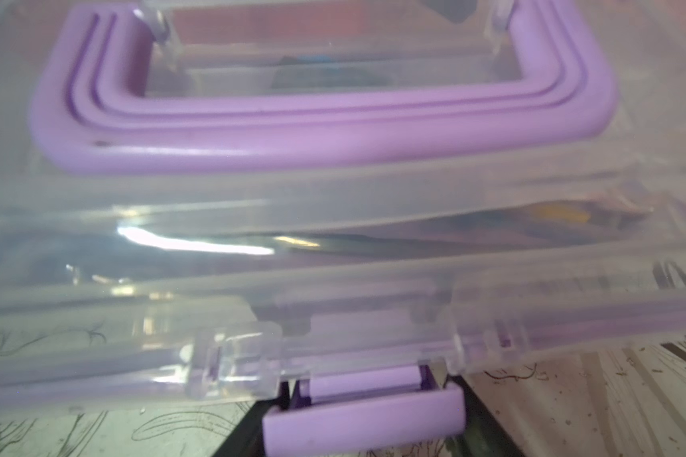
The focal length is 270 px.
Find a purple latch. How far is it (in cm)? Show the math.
Position in the image: (298, 426)
Opposite edges: (263, 426), (463, 396)
Apparent span = √((463 - 263)² + (426 - 396)²) = 202 px
Real span ≈ 5.1 cm
Depth = focal length · real span / apparent span = 270 · 5.1 / 202 = 6.8 cm
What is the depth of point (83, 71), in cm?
5.9
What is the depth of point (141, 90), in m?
0.063
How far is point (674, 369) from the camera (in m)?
0.145
